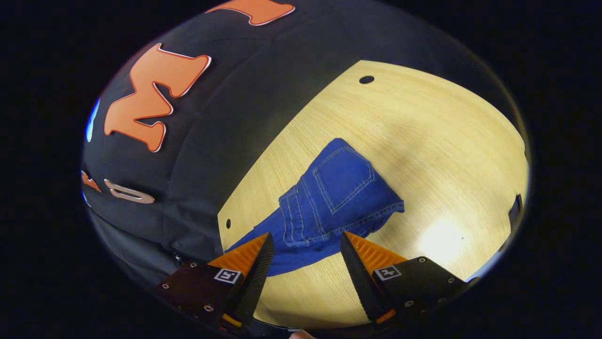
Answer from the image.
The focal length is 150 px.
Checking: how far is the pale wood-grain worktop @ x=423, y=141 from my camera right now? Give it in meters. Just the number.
0.208
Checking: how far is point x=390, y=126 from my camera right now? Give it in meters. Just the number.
0.270
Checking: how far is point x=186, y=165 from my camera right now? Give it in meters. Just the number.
0.424
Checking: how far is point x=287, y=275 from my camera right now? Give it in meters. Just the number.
0.295
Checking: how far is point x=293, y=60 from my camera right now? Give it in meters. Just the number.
0.340
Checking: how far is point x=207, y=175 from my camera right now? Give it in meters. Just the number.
0.519
